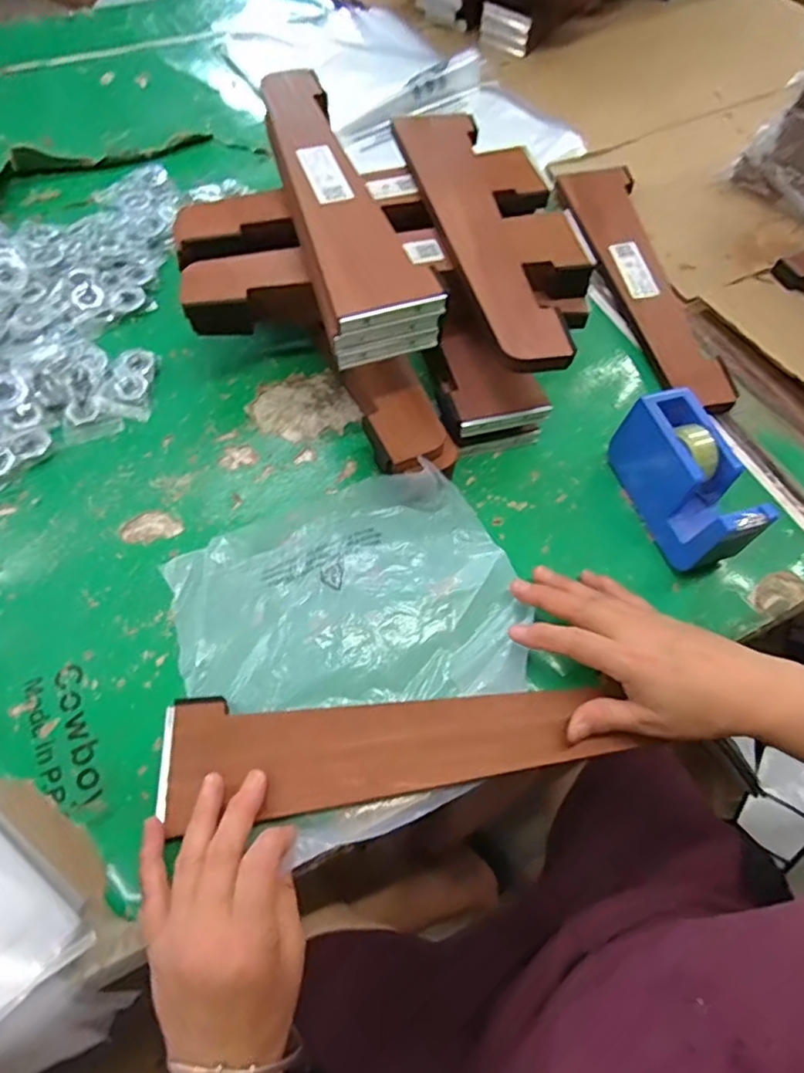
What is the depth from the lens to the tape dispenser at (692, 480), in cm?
47.5
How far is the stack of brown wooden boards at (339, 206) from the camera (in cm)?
51.1
